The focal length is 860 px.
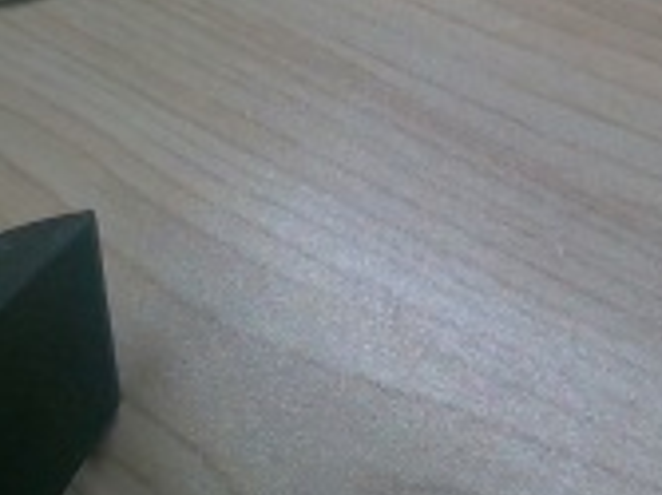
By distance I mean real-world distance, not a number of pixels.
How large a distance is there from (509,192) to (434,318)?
0.017 metres

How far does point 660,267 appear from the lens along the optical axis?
91 mm

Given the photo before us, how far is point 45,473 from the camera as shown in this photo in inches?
2.86

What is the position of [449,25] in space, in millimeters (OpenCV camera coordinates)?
(15, -28, 108)

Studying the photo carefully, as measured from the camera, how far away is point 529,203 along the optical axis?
9.6 cm

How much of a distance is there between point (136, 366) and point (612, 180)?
2.21 inches

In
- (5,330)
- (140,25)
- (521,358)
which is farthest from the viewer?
(140,25)

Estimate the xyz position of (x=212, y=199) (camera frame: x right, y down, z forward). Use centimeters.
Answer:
(-1.3, -0.6, 10.2)

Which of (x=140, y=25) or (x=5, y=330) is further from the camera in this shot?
(x=140, y=25)

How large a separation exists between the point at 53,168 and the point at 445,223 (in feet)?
0.154

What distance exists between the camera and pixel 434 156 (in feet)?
0.329

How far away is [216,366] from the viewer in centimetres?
9.4

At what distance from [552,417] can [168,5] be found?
0.071m

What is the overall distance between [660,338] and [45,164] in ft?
0.241

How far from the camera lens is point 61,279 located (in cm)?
7.3

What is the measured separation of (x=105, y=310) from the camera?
8.1 centimetres

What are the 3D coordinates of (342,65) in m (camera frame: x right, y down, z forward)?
(0.002, -0.023, 0.107)

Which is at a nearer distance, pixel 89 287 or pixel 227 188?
pixel 89 287

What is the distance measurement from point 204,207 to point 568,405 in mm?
46

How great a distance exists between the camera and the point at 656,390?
0.282 feet

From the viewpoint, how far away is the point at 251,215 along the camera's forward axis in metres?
0.101

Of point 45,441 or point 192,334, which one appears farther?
point 192,334

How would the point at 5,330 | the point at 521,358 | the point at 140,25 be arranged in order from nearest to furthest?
the point at 5,330 → the point at 521,358 → the point at 140,25
